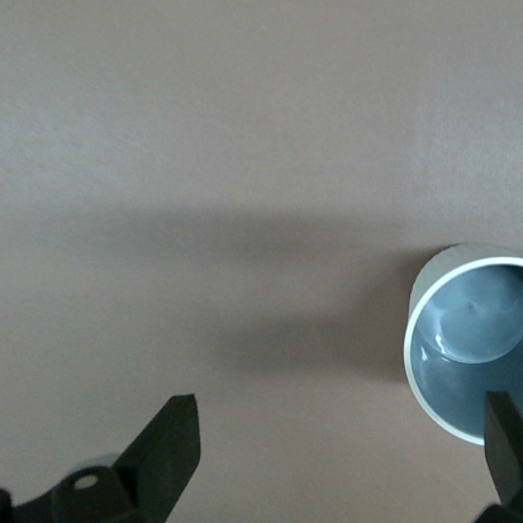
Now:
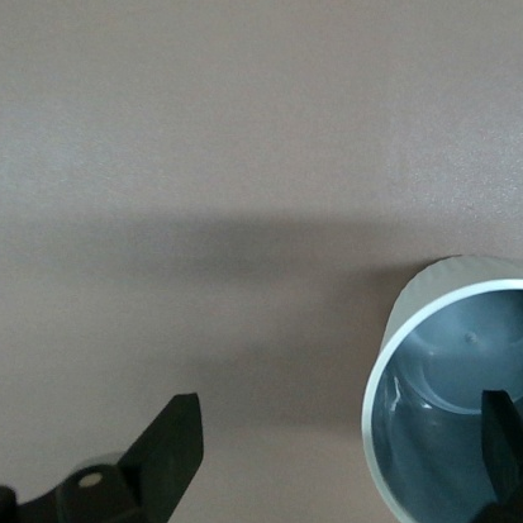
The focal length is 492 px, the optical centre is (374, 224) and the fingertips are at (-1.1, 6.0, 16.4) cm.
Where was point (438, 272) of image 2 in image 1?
[449, 254]
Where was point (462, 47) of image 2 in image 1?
[473, 85]
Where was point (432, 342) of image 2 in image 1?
[443, 308]
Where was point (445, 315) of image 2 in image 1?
[453, 286]
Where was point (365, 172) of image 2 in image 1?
[396, 178]
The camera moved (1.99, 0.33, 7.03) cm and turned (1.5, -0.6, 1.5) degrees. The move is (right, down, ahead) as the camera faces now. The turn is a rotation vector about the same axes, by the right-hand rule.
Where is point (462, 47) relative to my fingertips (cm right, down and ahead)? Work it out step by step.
Match in image 1: (473, 85)
Lens distortion: small
Without the rotation = (473, 85) rotated by (-1.5, 0.6, -1.5) degrees = (474, 96)
Parallax in y = 96 − 47 = 49 px
Pixels from centre = 96 − 224 = -128 px
Depth = (focal length × move down − pixels from centre × move ahead) ÷ parallax = (492 × 0.33 − (-128) × 7.03) ÷ 49 = (162.36 − (-899.84)) ÷ 49 = 1062.2 ÷ 49 = 21.7 cm
Right of the camera = (x − centre x) × depth ÷ focal length = (462 − 374) × 21.7 ÷ 492 = 3.9 cm
Down from the camera = (y − centre y) × depth ÷ focal length = (47 − 224) × 21.7 ÷ 492 = -7.8 cm
Offset = (right, down, depth) − fingertips = (3.9, -7.8, 21.7) − (-1.1, 6.0, 16.4) = (5.0, -13.8, 5.3) cm
Between the fingers? no
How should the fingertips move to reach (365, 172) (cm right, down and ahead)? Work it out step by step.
Match in image 1: (396, 178)
Lens distortion: small
Without the rotation = (396, 178) rotated by (-1.5, 0.6, -1.5) degrees = (400, 190)
Parallax in x = 400 − 365 = 35 px
Pixels from centre = 400 − 374 = 26 px
Depth = (focal length × move right − pixels from centre × move ahead) ÷ parallax = (492 × 1.99 − 26 × 7.03) ÷ 35 = (979.08 − 182.78) ÷ 35 = 796.3 ÷ 35 = 22.8 cm
Right of the camera = (x − centre x) × depth ÷ focal length = (365 − 374) × 22.8 ÷ 492 = -0.4 cm
Down from the camera = (y − centre y) × depth ÷ focal length = (172 − 224) × 22.8 ÷ 492 = -2.4 cm
Offset = (right, down, depth) − fingertips = (-0.4, -2.4, 22.8) − (-1.1, 6.0, 16.4) = (0.7, -8.4, 6.4) cm
Between the fingers? no
